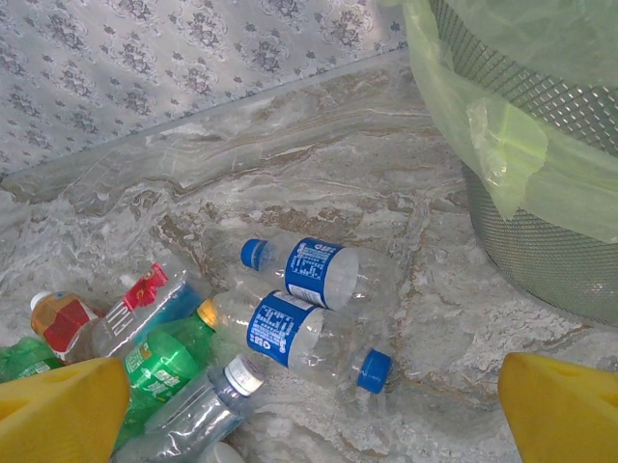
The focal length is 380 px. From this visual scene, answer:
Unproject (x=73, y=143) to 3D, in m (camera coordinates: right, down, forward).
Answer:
(-0.428, -0.161, 0.676)

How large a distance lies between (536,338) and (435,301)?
0.253 feet

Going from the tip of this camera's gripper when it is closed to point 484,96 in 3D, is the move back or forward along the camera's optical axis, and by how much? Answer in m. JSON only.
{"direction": "forward", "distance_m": 0.042}

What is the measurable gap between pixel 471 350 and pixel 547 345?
5.3 cm

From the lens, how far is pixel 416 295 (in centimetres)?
32.8

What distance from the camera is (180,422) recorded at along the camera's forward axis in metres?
0.304

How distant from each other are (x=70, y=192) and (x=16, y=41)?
0.725ft

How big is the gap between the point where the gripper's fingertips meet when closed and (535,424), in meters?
0.050

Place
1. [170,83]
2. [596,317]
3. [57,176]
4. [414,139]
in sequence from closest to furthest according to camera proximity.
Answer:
[596,317], [414,139], [170,83], [57,176]

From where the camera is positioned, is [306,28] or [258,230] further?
[306,28]

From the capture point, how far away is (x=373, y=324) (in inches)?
12.91

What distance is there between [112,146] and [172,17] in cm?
26.0

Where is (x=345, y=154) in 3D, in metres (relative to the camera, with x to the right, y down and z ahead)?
(0.040, -0.088, 0.430)

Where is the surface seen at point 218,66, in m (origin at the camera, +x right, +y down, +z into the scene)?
(-0.130, -0.235, 0.532)

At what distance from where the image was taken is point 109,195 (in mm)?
568

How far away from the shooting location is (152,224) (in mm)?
501

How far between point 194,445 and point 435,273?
0.245 metres

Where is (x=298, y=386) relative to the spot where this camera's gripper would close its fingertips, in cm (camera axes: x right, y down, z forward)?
(-1.1, 10.1, 23.8)

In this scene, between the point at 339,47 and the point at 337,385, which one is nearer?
the point at 337,385

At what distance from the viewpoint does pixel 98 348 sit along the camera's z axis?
1.215ft

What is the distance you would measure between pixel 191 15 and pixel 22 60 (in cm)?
26.6

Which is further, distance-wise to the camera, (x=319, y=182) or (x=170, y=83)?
(x=170, y=83)

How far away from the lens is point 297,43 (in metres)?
0.499

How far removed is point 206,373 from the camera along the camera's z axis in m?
0.321

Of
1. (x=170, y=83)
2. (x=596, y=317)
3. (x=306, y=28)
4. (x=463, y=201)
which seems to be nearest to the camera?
(x=596, y=317)

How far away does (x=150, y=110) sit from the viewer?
60.6cm

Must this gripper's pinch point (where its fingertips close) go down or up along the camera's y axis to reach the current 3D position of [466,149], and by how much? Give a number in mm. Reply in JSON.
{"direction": "up", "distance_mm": 72}
